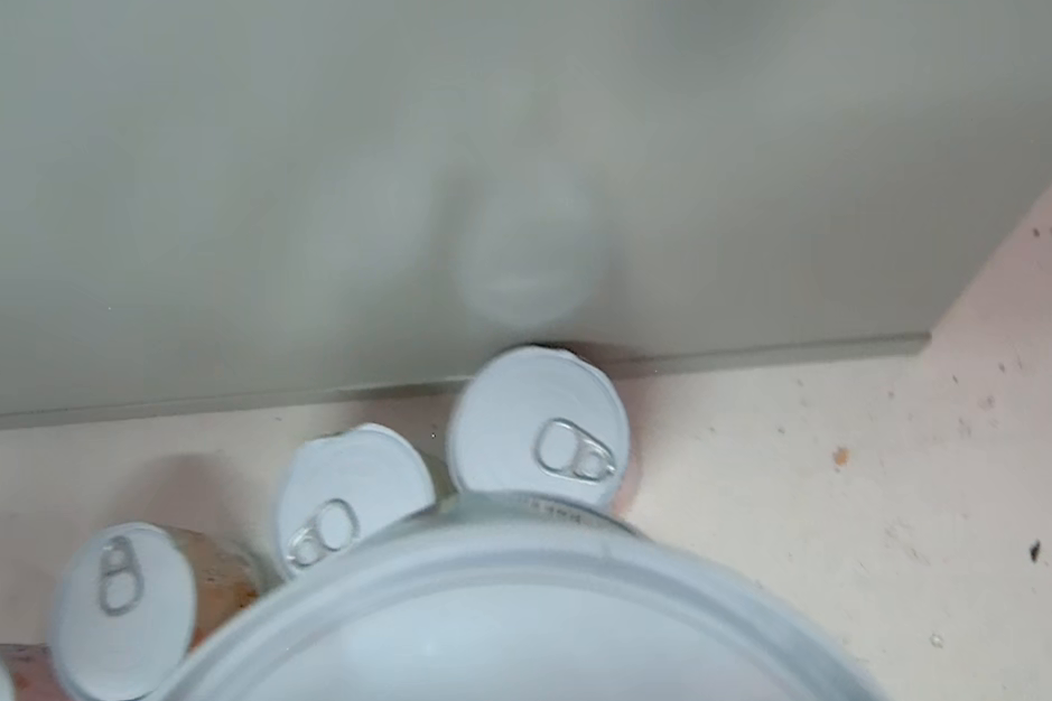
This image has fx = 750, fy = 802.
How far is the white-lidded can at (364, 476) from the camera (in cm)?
32.7
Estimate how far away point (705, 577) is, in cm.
6.8
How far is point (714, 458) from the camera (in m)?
0.35
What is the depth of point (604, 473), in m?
0.30
